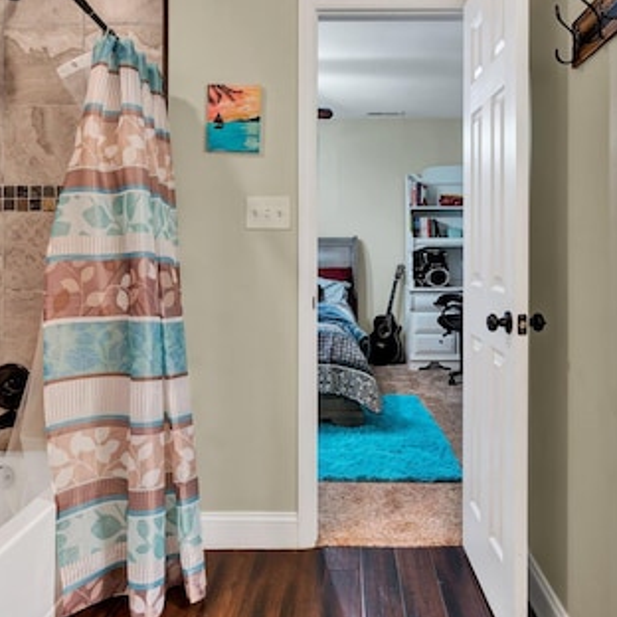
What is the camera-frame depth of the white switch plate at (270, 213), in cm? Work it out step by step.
Opposite edges: (245, 213), (290, 213)
Actual size across the view ≈ 18.0 cm
Size in the image = 290 - 245 = 45 px
Focal length ≈ 610 px
Depth = focal length * actual size / size in the image = 610 * 18.0 / 45 = 244.0 cm
